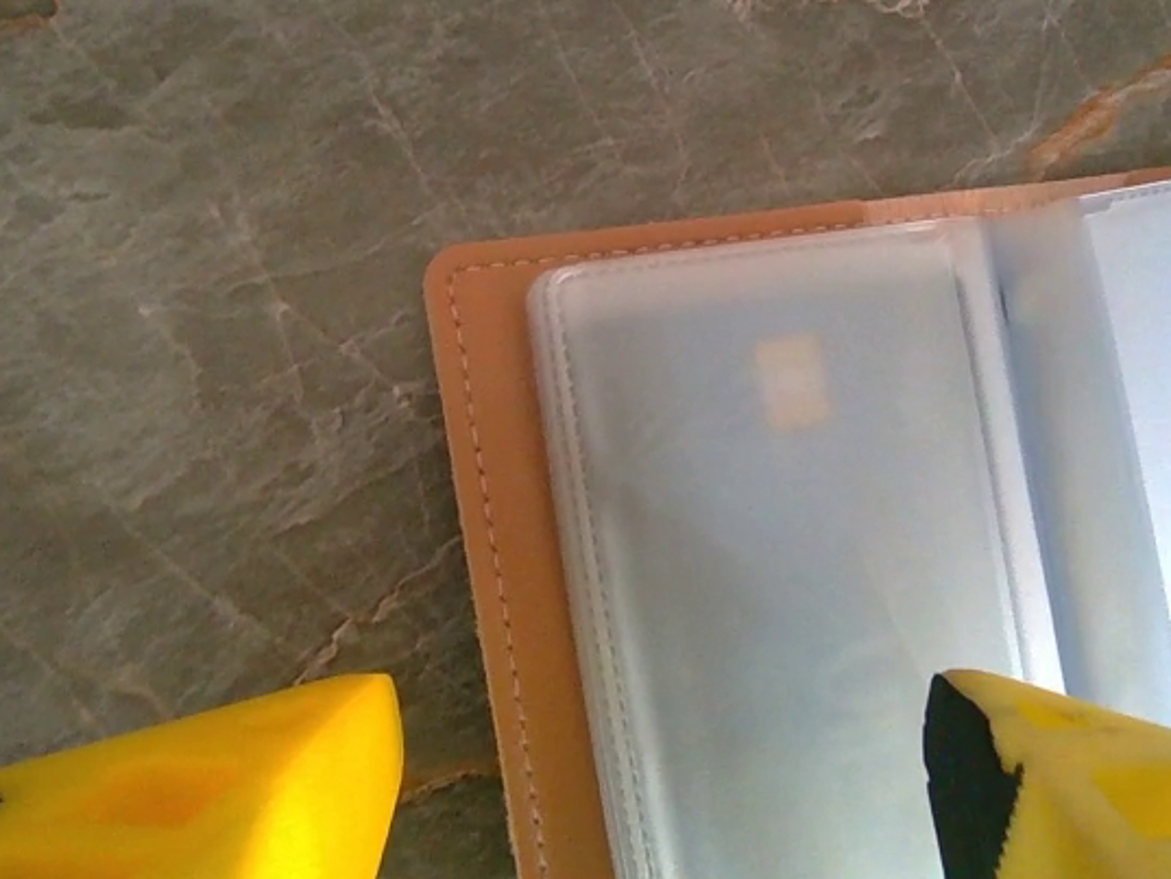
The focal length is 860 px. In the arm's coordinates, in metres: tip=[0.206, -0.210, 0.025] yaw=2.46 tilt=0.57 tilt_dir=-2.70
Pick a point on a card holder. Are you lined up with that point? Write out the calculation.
Card holder: pixel (827, 531)
Spot straight below the gripper: (641, 705)
Gap right in the image ≈ 0.023 m
Gap up in the image ≈ 0.019 m
Image right, in the arm's axes = (cos(yaw), sin(yaw)) = (cos(2.46), sin(2.46)) = (-0.777, 0.630)
Image up, in the arm's axes = (-sin(yaw), cos(yaw)) = (-0.630, -0.777)
Move = gap right × image right + gap up × image up = 0.023 × (-0.777, 0.630) + 0.019 × (-0.630, -0.777) = (-0.030, 0.000) m
Target = tip + move = (0.206, -0.210) + (-0.030, 0.000) = (0.176, -0.210) m
Length of the move = √((-0.030)² + 0.000²) = 0.030 m
Lined up (within 0.02 m)? 0.030 ≥ 0.02, so no
